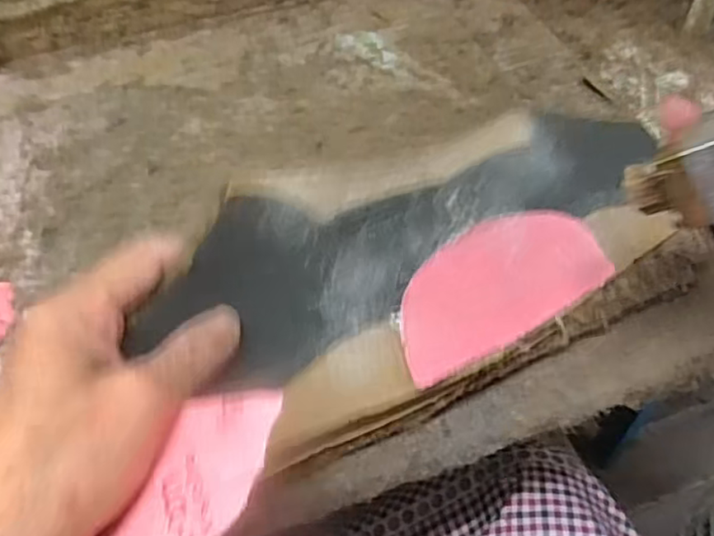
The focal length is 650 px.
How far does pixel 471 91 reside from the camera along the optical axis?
1.690ft

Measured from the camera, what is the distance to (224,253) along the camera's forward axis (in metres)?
0.266

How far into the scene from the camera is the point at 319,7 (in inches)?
23.70

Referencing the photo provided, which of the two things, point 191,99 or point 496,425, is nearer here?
point 496,425

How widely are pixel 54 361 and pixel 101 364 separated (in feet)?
0.056

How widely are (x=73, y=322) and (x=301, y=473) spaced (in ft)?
0.495

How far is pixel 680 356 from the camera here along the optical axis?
0.370m

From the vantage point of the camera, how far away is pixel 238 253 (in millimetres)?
269

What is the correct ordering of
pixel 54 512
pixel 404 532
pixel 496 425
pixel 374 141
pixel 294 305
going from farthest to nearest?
pixel 404 532, pixel 374 141, pixel 496 425, pixel 294 305, pixel 54 512

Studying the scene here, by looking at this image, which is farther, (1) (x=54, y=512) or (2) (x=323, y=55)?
(2) (x=323, y=55)

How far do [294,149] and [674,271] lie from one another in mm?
265

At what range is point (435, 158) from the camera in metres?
0.338

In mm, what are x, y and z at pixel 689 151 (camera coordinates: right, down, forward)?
(124, -43, 241)

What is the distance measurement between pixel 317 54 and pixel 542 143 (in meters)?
0.252

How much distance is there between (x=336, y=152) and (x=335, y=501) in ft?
0.814

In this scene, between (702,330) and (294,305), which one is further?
(702,330)

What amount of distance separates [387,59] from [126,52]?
0.232 meters

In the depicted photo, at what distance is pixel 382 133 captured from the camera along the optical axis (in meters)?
0.483

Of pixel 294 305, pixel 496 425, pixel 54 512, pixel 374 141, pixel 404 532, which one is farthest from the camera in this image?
pixel 404 532

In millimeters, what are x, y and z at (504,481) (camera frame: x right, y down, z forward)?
(116, 168, 511)

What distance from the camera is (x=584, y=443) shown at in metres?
0.999

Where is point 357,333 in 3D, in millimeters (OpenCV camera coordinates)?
(0, 31, 302)

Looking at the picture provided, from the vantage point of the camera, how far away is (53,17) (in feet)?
1.773
